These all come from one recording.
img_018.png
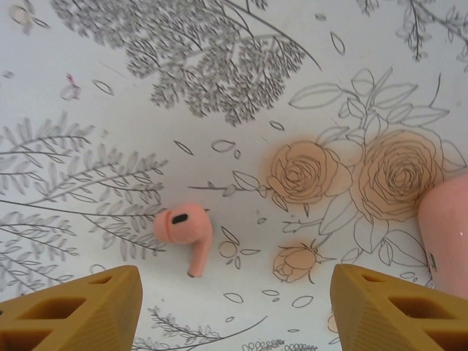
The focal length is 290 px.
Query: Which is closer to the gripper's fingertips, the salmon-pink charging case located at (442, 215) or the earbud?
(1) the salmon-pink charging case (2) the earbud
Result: 2
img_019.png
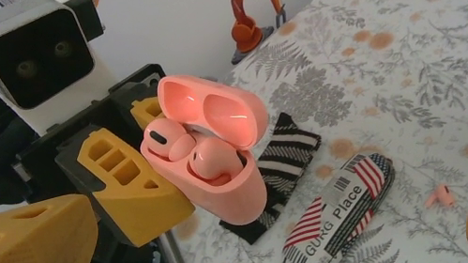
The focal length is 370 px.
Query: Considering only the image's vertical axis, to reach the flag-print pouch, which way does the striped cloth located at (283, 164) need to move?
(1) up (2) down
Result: 2
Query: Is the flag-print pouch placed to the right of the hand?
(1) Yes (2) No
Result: 1
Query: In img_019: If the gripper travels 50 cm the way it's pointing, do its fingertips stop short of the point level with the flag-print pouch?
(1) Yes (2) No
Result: 2
